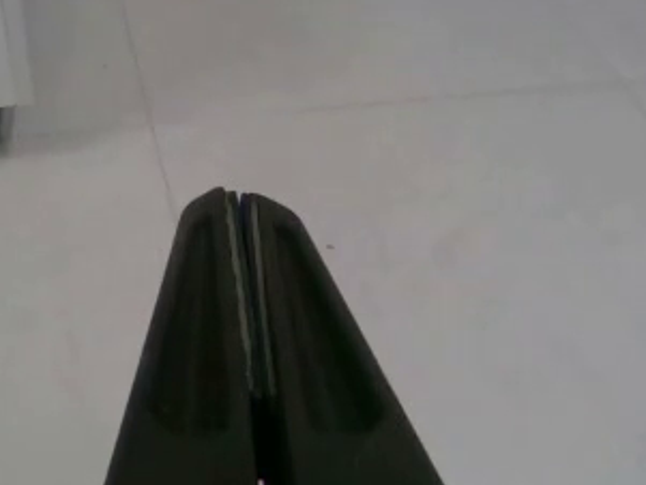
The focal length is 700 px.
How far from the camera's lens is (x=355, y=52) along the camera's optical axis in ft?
3.631

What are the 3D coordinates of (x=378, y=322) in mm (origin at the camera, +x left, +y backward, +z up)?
(-58, -848, -95)

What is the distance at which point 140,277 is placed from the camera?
2.651 ft

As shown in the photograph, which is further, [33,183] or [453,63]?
[453,63]

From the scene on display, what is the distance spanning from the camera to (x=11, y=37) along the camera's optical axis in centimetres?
73.2

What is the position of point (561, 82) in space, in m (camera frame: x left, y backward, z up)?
(-0.354, -1.160, 0.247)

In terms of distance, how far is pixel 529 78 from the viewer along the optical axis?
1.153 meters

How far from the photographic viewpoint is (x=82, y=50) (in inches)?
38.99

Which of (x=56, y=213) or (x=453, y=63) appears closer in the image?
(x=56, y=213)

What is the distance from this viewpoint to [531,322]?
35.38 inches

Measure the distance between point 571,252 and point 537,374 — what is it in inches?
7.63

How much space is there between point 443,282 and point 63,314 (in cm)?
46.2

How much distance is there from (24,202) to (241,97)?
1.142ft

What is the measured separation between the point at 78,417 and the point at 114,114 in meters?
0.435

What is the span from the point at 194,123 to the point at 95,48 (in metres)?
0.205

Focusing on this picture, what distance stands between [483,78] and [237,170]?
0.438 metres

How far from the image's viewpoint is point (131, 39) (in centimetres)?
102.5

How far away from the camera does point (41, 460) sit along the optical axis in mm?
671

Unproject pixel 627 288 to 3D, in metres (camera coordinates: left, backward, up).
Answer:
(-0.369, -0.961, -0.057)

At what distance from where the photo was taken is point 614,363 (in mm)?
895
